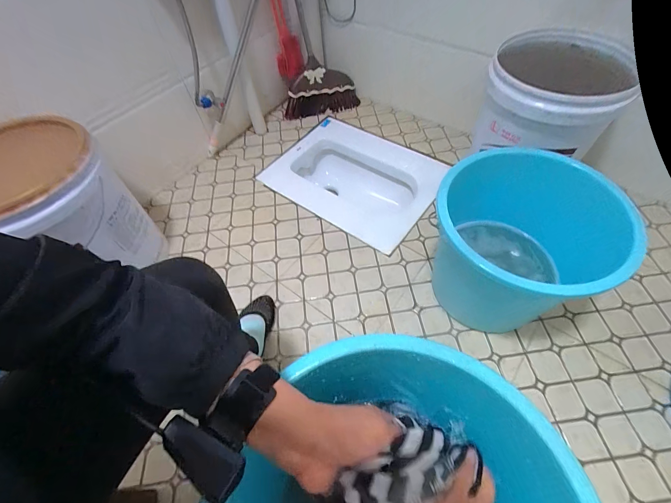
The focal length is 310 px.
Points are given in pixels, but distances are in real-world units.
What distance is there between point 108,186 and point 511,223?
37.58 inches

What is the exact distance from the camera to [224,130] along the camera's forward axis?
118.7cm

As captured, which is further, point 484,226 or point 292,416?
point 484,226

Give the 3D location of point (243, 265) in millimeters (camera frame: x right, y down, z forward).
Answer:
(-271, 41, 929)

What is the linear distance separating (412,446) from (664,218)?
112.3cm

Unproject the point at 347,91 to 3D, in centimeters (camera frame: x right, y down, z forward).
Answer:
(5.1, -67.4, 132.2)

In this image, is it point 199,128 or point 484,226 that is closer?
point 484,226

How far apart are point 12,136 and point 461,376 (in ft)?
3.17

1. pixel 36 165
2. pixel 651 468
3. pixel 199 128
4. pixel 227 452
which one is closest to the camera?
pixel 227 452

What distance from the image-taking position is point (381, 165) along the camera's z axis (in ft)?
3.77

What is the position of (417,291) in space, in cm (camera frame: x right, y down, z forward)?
(21.6, 10.7, 83.3)

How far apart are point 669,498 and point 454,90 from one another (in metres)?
1.27

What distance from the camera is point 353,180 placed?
1.22 meters

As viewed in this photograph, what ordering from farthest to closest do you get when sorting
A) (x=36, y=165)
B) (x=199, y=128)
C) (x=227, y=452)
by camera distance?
1. (x=199, y=128)
2. (x=36, y=165)
3. (x=227, y=452)

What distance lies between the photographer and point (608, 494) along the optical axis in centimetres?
57.3

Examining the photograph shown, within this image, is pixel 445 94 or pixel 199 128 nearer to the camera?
pixel 199 128

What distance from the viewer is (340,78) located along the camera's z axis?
3.867 ft

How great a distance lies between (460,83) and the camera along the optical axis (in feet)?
4.04

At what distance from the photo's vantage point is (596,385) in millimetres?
683

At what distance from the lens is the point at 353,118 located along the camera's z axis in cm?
133.9

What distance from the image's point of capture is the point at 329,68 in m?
1.10

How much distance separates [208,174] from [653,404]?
1353 mm

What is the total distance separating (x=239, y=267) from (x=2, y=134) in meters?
0.57
